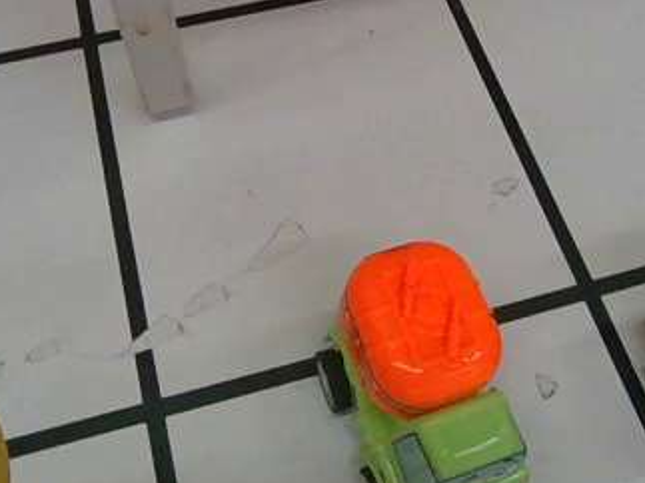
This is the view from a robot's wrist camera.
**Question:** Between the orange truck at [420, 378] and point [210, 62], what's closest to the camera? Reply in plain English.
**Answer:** Looking at the orange truck at [420, 378] and point [210, 62], the camera sits closer to the orange truck at [420, 378].

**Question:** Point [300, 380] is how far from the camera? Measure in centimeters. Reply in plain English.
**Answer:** The z-distance from the camera to point [300, 380] is 17.2 cm.

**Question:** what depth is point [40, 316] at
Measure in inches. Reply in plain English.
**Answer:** The camera is separated from point [40, 316] by 6.9 in.

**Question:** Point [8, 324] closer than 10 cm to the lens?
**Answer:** nope

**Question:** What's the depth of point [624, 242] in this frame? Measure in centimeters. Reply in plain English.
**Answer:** The estimated depth of point [624, 242] from the camera is 18.7 cm.

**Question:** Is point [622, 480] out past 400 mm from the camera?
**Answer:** nope

